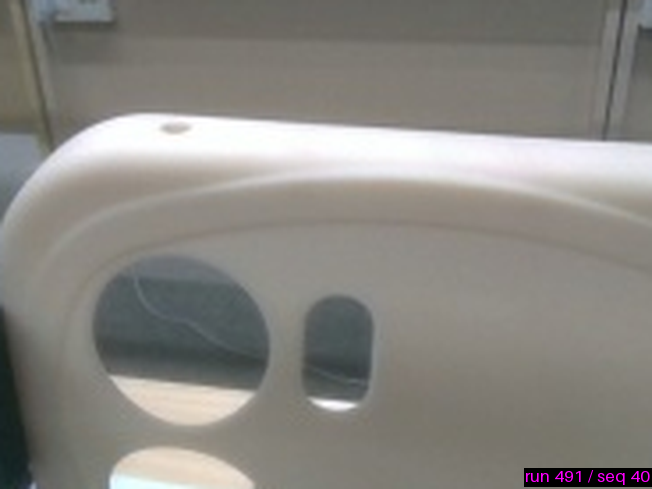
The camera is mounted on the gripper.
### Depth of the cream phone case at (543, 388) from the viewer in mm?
75 mm.

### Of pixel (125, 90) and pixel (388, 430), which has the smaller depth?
Pixel (388, 430).

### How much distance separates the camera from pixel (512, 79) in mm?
1515 mm.

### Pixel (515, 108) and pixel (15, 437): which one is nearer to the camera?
Pixel (15, 437).

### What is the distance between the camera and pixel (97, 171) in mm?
72 mm.

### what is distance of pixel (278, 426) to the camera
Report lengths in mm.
79 mm.

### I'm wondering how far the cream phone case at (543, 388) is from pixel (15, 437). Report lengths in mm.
56 mm.

